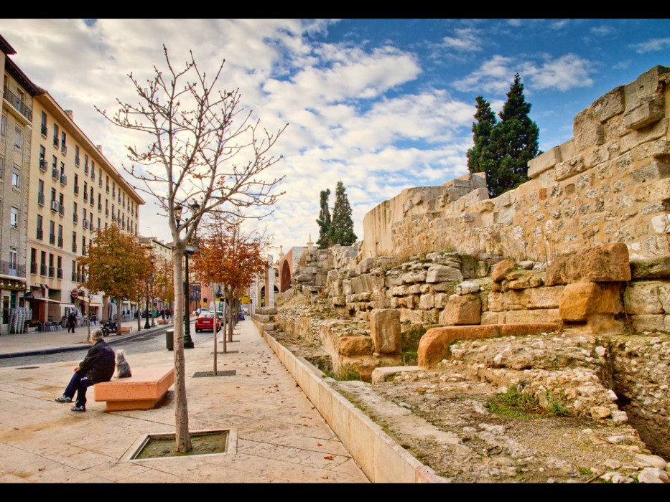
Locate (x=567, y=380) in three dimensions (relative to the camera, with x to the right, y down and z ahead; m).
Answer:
(2.00, 1.11, 3.99)

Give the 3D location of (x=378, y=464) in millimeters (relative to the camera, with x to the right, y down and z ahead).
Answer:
(311, 1522, 3281)

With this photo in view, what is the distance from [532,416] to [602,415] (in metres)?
0.49

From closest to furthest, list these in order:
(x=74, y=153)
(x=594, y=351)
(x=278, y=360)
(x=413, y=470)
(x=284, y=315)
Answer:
(x=413, y=470) → (x=594, y=351) → (x=278, y=360) → (x=284, y=315) → (x=74, y=153)

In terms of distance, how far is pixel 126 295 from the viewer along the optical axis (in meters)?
24.7

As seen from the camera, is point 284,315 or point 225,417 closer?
point 225,417

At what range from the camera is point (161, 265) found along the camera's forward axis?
46.4m

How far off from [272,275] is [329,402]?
57.7 metres

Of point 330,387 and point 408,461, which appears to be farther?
point 330,387

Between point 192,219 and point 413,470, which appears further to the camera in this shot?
point 192,219

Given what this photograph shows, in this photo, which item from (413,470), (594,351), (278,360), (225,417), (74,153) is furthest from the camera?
(74,153)

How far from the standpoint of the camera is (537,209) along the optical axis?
7679 mm

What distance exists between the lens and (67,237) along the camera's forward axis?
38.9m

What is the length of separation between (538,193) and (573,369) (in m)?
4.13

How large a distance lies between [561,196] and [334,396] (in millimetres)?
4754

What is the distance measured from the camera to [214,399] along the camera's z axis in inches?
274

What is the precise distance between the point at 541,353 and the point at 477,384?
0.74m

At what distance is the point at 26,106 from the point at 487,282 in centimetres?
3565

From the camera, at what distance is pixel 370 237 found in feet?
51.1

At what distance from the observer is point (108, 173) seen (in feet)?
167

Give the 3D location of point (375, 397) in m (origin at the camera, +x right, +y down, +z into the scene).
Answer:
(0.41, 1.48, 4.66)

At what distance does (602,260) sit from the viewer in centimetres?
512

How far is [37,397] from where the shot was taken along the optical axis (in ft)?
24.2
